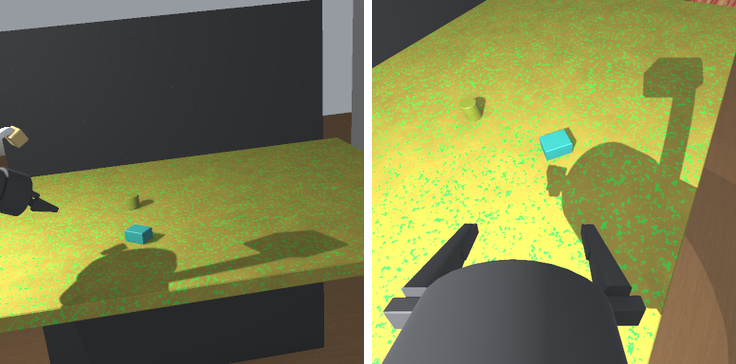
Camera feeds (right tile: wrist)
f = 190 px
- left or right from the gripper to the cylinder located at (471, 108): left
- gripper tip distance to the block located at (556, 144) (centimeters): 19.3
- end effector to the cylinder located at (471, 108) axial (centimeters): 27.4
